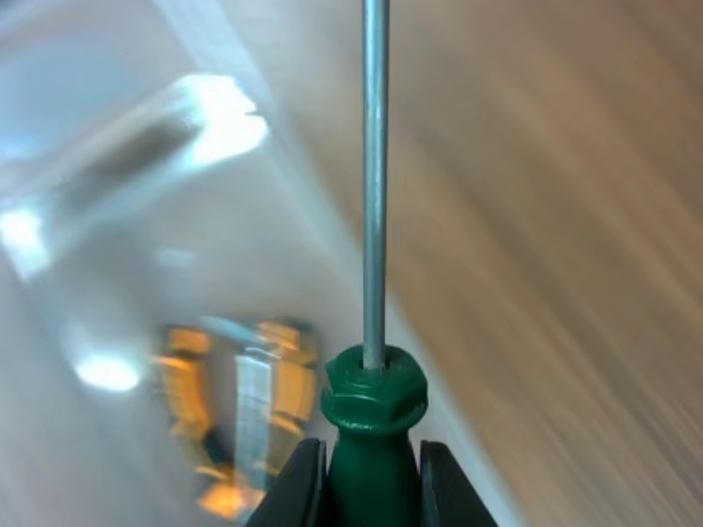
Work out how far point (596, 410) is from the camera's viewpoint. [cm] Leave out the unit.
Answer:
28.5
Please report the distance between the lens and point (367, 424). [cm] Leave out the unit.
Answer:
7.9
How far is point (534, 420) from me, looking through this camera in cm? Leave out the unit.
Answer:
28.8
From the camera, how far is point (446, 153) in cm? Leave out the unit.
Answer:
30.1
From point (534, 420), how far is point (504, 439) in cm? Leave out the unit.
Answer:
1.9
